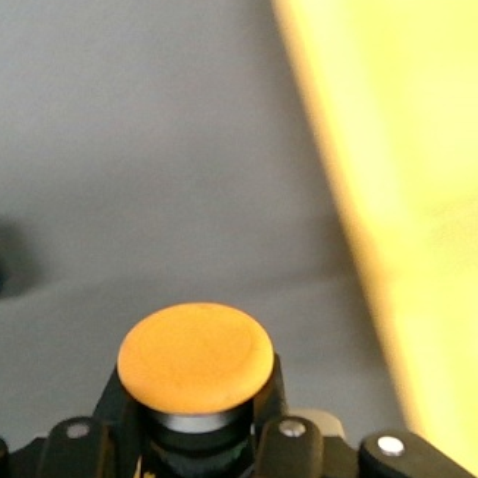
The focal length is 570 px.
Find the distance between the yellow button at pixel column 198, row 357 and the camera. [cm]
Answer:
13.1 cm
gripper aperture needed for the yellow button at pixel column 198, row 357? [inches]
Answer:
1.4 in
